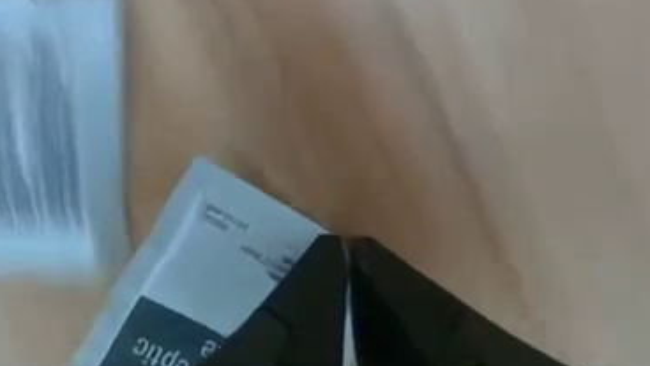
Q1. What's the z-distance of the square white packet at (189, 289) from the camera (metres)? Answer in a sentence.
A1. The z-distance from the camera to the square white packet at (189, 289) is 0.109 m.

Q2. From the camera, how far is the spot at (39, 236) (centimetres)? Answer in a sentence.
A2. From the lens, the spot at (39, 236) is about 11.2 cm away.

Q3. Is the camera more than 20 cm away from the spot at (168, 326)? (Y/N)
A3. N

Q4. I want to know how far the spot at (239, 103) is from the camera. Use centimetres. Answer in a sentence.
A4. Along the camera's viewing axis, the spot at (239, 103) is 10.9 cm out.

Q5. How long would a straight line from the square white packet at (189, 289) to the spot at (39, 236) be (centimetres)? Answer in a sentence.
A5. The square white packet at (189, 289) and the spot at (39, 236) are 3.3 cm apart.

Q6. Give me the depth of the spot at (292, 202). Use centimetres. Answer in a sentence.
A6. In this image, the depth of the spot at (292, 202) is roughly 11.4 cm.

